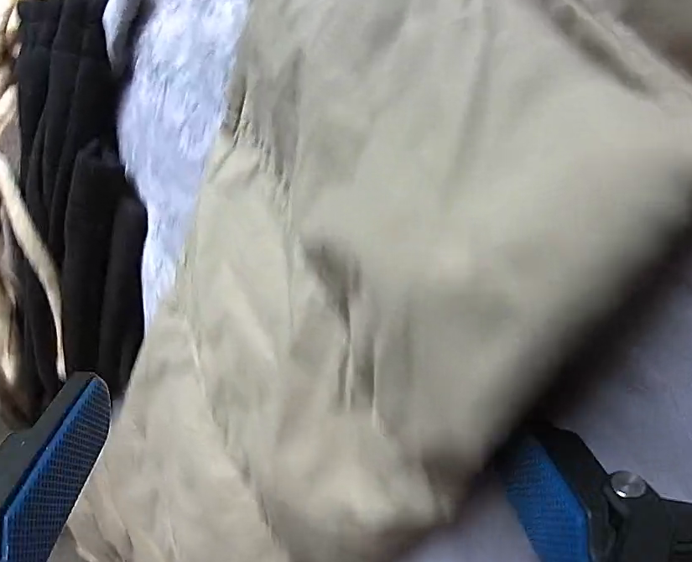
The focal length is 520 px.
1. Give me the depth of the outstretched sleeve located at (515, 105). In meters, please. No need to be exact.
around 0.07 m
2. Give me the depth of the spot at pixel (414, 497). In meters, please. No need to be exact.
around 0.11 m
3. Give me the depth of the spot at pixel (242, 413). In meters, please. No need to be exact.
around 0.17 m
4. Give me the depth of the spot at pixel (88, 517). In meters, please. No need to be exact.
around 0.40 m
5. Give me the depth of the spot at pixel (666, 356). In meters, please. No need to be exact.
around 0.08 m
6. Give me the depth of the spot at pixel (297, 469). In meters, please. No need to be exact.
around 0.14 m
